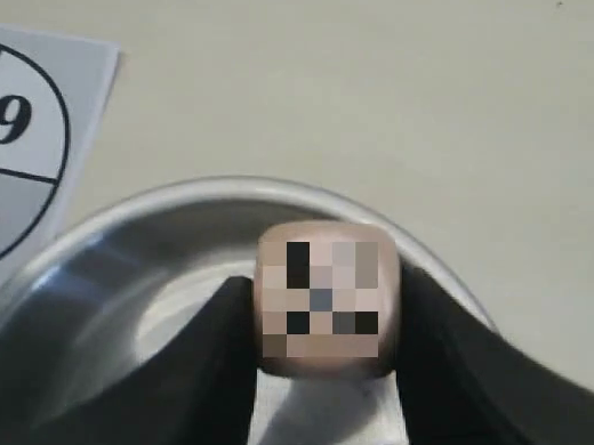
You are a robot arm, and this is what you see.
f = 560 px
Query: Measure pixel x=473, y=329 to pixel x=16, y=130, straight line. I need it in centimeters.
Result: 22.3 centimeters.
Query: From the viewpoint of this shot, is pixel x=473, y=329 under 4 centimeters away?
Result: No.
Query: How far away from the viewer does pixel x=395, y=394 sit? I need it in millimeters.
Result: 71 millimeters.
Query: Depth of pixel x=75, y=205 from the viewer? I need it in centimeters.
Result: 23.3 centimeters.
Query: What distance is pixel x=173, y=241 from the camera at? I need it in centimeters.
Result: 20.2 centimeters.
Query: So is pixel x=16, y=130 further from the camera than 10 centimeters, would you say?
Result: Yes.
